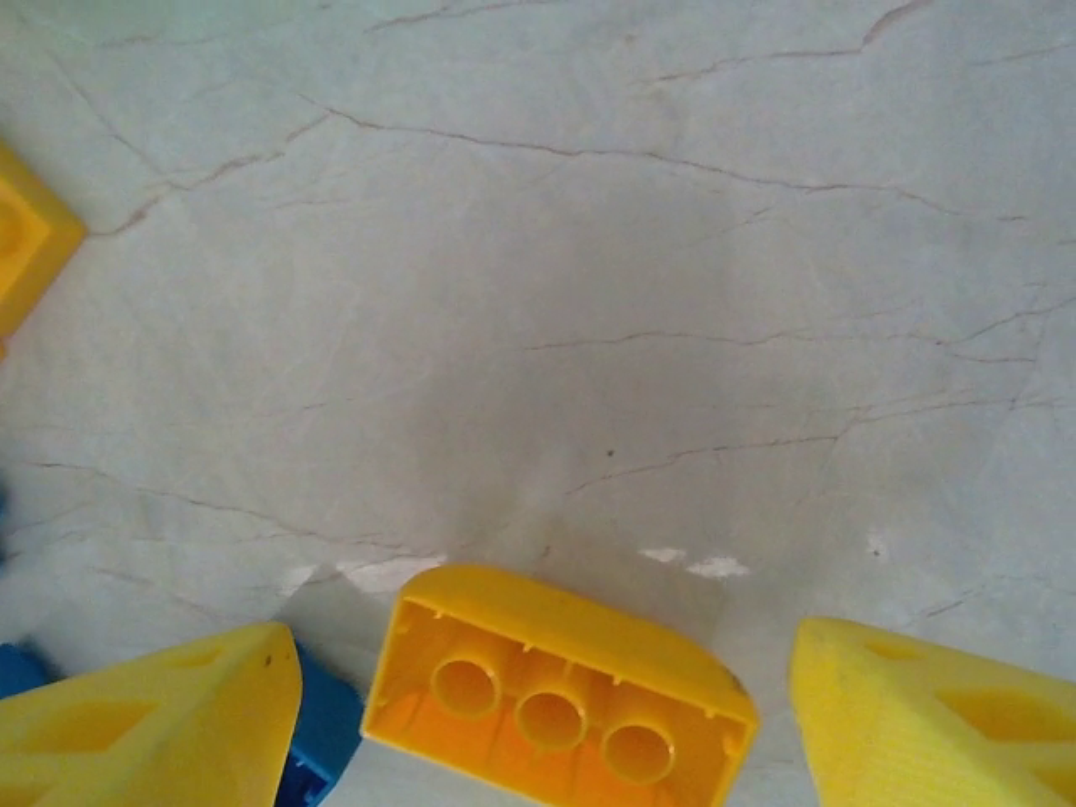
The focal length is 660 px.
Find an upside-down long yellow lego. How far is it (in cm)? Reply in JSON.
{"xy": [555, 691], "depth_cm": 11.2}
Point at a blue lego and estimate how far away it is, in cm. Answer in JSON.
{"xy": [320, 740], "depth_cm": 13.0}
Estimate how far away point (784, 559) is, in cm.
12.4
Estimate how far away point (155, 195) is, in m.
0.128
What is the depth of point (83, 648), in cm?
15.6
